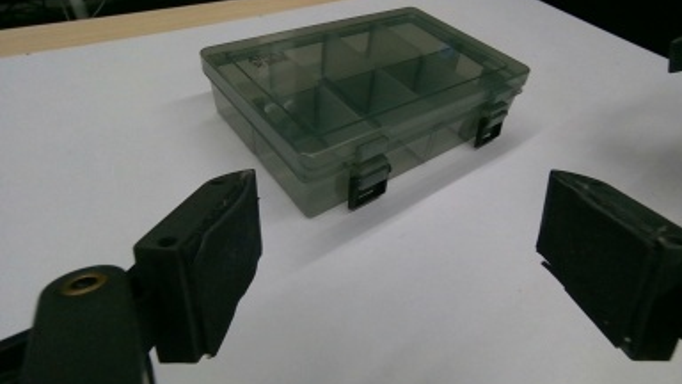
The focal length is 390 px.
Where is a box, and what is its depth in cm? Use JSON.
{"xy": [306, 93], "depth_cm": 24.5}
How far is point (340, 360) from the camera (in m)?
0.17
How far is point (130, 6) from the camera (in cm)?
166.0
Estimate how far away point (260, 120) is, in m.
0.21
